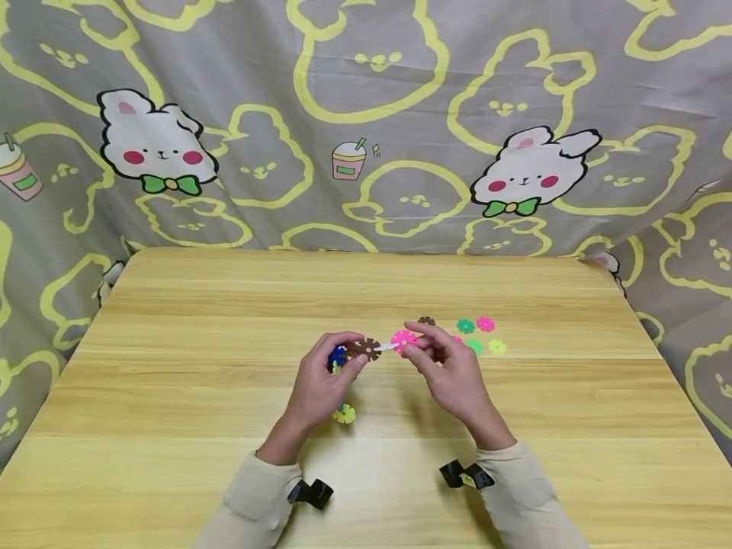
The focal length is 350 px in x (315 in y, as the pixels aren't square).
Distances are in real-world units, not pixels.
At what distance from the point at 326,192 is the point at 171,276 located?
0.355m

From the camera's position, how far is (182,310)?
64.0cm

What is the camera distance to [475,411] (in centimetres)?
38.1

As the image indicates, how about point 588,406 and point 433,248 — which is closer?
point 588,406

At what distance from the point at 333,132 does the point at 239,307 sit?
374mm

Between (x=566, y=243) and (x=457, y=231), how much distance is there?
0.780 feet

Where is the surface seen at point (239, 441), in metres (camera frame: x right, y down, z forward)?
(-0.182, 0.266, 0.508)

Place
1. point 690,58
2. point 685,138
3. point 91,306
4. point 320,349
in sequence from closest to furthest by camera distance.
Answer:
point 320,349, point 690,58, point 685,138, point 91,306

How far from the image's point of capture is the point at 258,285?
68.6cm

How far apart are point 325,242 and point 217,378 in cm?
34.9

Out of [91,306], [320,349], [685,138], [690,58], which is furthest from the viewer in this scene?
[91,306]

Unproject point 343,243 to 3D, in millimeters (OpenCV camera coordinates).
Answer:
(-48, -74, 750)

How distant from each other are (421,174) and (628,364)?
0.509m

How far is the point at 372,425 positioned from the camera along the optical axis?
1.722ft

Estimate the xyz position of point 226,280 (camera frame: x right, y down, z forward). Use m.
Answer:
(-0.272, 0.013, 0.692)

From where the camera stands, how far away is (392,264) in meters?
0.743

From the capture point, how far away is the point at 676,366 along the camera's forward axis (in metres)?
0.617

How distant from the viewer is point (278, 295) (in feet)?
2.196

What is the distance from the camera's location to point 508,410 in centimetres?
54.7

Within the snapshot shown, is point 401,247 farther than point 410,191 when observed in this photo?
Yes

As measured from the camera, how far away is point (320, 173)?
597mm

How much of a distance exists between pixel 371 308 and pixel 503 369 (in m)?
0.253

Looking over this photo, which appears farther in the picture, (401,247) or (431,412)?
(401,247)
